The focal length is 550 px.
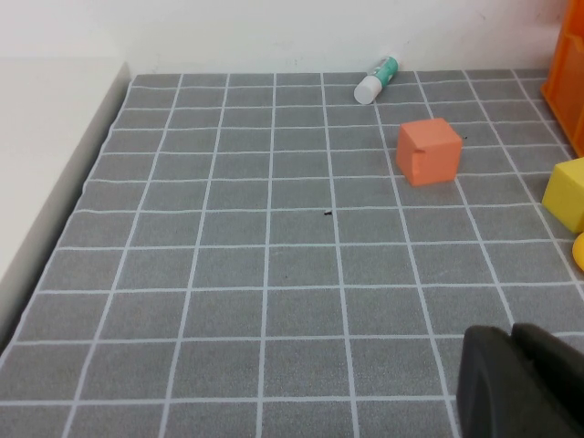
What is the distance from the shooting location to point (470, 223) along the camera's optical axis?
401 millimetres

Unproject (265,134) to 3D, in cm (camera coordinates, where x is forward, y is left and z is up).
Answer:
(49.7, 2.1, 8.3)

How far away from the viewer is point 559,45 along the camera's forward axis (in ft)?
1.58

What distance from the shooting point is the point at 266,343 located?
0.32 metres

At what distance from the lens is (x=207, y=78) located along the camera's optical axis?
0.58 m

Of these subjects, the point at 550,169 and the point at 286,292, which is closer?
the point at 286,292

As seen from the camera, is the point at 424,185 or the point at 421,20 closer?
the point at 424,185

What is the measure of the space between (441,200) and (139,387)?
25.4 cm

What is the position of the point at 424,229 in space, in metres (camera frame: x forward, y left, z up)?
(0.396, -0.098, -0.002)

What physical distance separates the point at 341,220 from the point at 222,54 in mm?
269

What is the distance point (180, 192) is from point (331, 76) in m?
0.23

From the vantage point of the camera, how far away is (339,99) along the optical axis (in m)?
0.54

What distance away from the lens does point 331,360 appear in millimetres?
312

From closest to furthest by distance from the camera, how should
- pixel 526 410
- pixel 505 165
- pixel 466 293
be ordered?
pixel 526 410, pixel 466 293, pixel 505 165

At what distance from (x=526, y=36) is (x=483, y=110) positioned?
0.11m

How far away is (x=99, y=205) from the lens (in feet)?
1.39

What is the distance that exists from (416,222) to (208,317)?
167 mm

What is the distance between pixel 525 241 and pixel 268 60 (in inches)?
12.84

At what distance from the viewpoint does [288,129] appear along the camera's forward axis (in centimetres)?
50.3

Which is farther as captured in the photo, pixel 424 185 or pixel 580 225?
pixel 424 185

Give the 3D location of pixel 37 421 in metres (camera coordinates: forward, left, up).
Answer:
(0.289, 0.130, -0.101)

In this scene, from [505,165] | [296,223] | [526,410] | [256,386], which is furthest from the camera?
[505,165]

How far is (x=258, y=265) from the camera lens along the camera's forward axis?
37.1 cm
